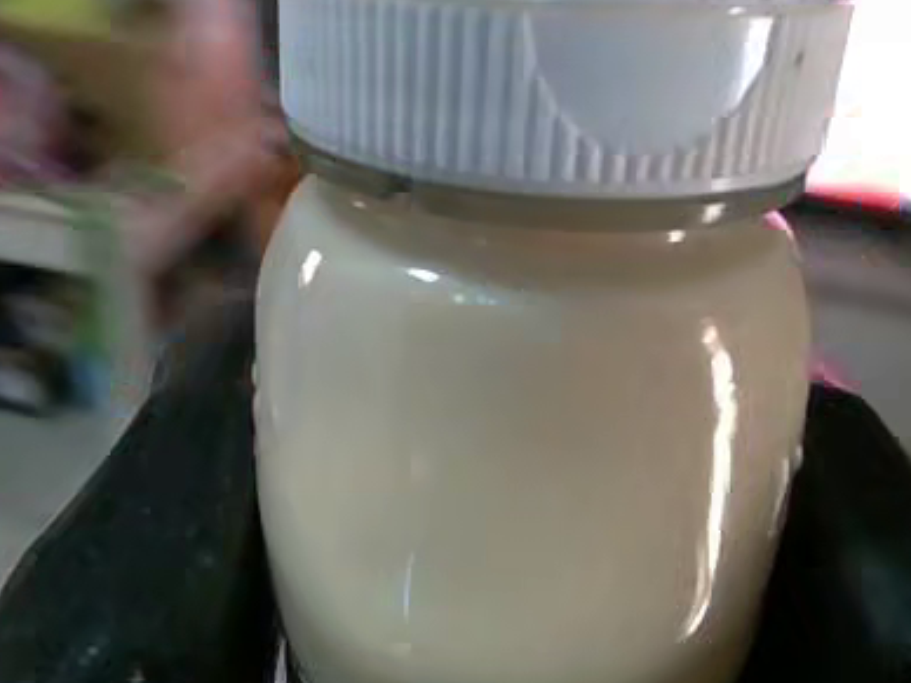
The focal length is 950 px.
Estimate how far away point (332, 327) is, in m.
0.061
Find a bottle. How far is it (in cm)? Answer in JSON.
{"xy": [564, 41], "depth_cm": 5.5}
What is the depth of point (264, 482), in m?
0.064
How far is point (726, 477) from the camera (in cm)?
6.0
